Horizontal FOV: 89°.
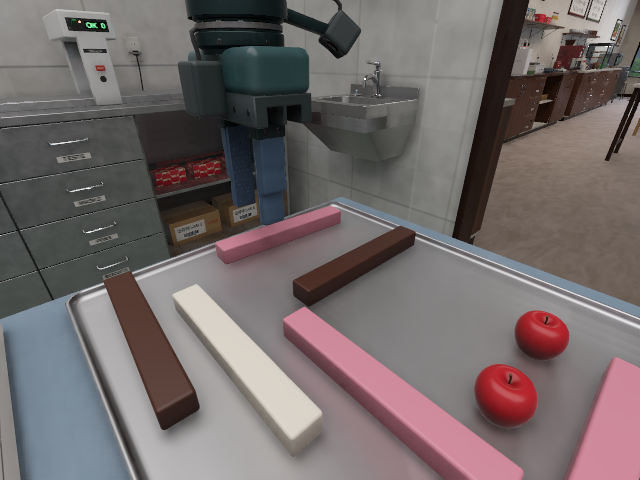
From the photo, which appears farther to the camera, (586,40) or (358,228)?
(586,40)

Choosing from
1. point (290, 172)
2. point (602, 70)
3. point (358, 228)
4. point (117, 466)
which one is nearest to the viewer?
point (117, 466)

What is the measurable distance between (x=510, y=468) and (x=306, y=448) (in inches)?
3.44

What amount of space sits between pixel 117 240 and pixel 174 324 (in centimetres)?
150.4

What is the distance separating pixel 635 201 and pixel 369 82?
263.7 centimetres

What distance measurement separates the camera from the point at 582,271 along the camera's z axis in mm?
1812

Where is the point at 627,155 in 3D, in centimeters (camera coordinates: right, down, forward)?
(375.1, -103.1, 400.1)

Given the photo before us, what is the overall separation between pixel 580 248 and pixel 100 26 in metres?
2.73

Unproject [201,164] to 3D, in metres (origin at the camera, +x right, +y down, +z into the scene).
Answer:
(-0.647, -0.412, 1.792)

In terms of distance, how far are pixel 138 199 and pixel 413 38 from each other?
139.5 centimetres

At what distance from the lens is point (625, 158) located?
12.728 feet

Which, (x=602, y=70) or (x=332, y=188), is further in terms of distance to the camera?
(x=602, y=70)

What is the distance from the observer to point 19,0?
4.861ft

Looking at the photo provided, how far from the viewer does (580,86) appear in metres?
5.92

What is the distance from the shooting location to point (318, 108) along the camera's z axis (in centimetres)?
142.7

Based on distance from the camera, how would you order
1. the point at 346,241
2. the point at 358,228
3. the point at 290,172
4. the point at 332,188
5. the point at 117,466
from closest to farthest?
the point at 117,466
the point at 346,241
the point at 358,228
the point at 332,188
the point at 290,172

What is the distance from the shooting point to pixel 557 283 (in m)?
0.28

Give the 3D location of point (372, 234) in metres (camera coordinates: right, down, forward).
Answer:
(0.056, -0.006, 0.348)

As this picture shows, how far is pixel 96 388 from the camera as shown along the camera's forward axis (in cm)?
17.9

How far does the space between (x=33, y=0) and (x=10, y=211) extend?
3.477 ft

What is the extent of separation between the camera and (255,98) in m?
0.21

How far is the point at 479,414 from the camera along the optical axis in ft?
0.56

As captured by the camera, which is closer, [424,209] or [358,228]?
[358,228]
